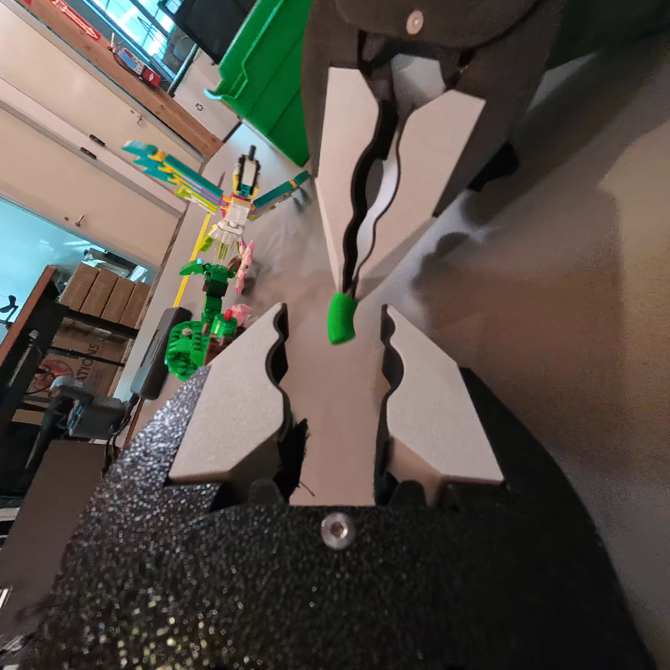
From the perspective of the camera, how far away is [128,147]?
232mm

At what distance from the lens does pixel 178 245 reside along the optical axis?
0.61m

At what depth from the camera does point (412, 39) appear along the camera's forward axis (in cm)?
9.9

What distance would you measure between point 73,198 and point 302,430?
14.939ft

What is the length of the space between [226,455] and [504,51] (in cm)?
14.9

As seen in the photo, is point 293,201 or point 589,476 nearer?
point 589,476

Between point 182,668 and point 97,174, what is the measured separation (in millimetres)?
4906

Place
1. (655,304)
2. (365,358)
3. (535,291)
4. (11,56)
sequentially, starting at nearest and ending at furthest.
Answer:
(655,304) → (535,291) → (365,358) → (11,56)

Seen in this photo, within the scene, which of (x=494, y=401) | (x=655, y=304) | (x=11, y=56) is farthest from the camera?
(x=11, y=56)

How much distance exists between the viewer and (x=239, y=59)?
0.40 m

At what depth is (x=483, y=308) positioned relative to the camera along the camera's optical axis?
14.1 centimetres

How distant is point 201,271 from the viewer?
11.38 inches

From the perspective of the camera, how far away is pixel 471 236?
160mm

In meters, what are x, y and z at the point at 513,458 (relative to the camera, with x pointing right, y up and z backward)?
(0.042, -0.029, -0.066)

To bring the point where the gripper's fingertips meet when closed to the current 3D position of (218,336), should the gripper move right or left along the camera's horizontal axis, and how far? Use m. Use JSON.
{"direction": "left", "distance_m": 0.084}

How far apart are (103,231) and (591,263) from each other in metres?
4.55

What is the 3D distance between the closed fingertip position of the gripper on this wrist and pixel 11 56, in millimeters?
5391

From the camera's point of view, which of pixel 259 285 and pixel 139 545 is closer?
pixel 139 545

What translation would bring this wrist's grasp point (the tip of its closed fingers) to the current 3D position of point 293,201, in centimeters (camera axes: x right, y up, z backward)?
(-4.8, 13.9, -17.2)

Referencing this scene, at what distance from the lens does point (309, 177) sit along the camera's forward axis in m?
0.32

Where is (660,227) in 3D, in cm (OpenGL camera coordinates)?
(12.5, 4.1, -10.8)

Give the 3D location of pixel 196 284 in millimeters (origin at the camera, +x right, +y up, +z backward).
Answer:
(-218, 80, -441)

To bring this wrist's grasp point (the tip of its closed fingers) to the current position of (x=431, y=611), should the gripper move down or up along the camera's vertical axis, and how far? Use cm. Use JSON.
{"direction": "down", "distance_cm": 5.5}

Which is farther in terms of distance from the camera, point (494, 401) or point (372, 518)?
point (494, 401)

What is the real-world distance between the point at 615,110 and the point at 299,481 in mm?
255

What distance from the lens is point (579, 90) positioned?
149 mm

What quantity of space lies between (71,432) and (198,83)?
15.027 feet
